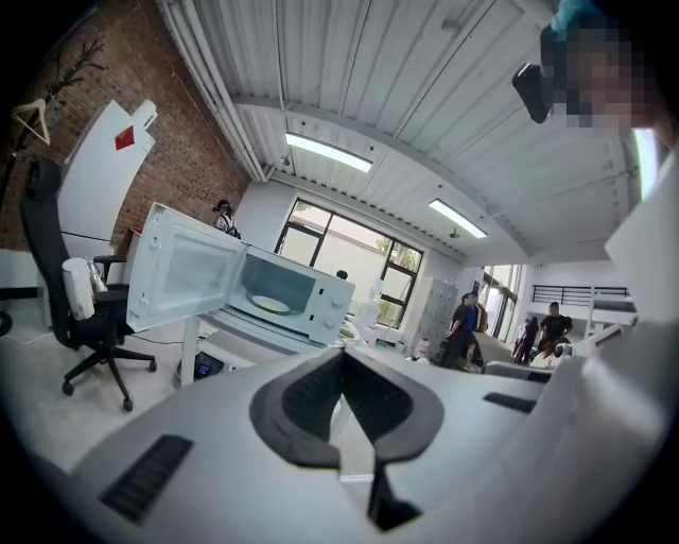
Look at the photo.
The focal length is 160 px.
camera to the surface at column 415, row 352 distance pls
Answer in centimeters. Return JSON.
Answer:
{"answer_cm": 277.7}
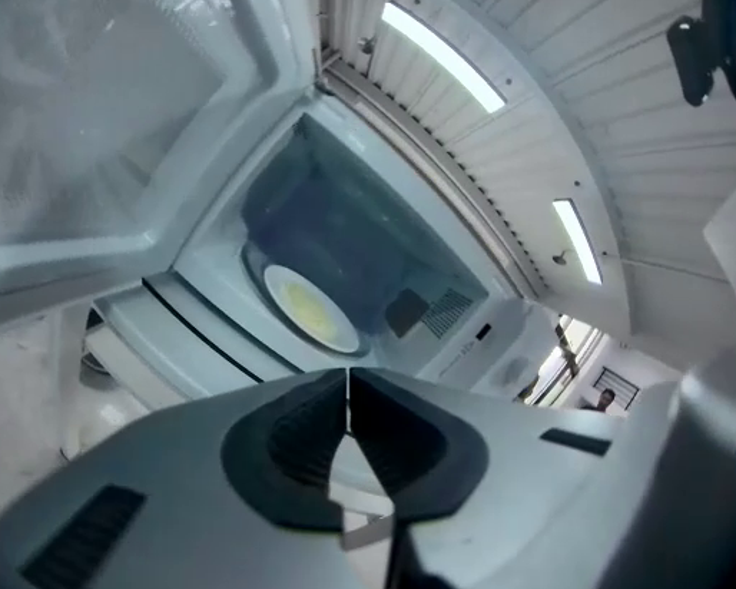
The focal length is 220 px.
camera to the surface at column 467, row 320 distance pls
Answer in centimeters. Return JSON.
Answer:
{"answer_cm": 23.7}
